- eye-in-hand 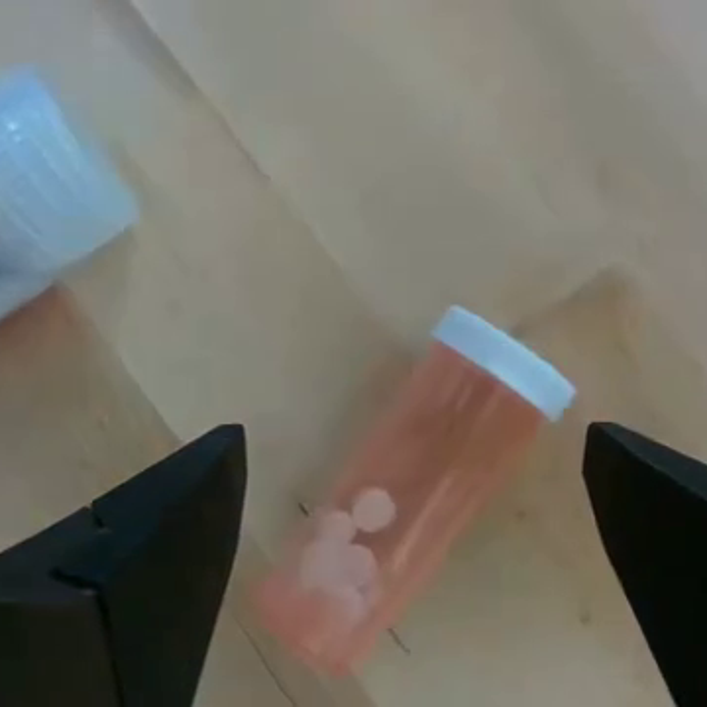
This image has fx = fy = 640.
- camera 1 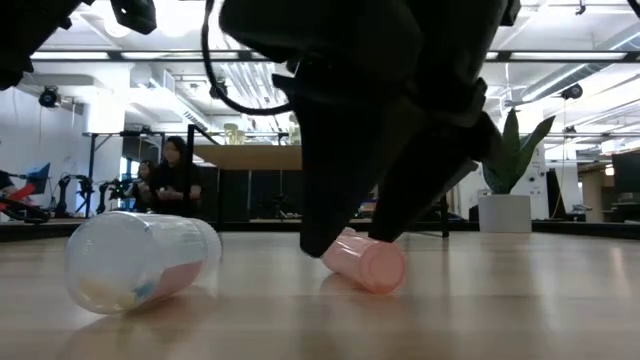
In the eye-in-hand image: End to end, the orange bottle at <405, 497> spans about 68 millimetres.
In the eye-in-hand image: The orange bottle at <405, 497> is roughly 25 millimetres across.
